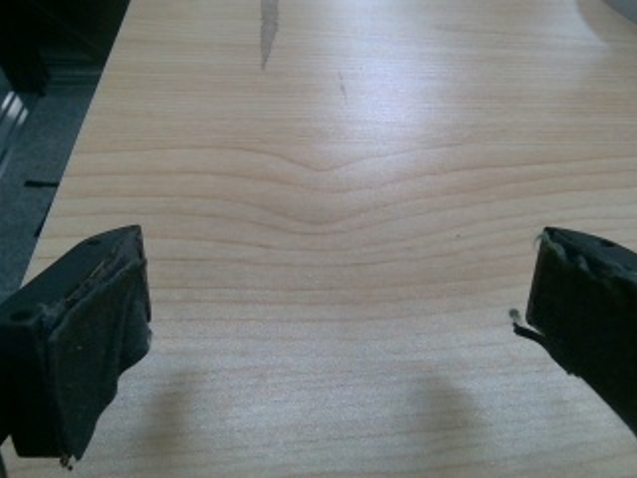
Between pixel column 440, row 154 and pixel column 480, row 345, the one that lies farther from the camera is pixel column 440, row 154.
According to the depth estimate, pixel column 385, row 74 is 7.8 in from the camera.
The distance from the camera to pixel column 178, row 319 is 4.7 in.
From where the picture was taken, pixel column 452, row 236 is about 5.7 in away.
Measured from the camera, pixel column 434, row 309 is 5.0 in away.
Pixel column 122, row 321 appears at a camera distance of 3.0 in.
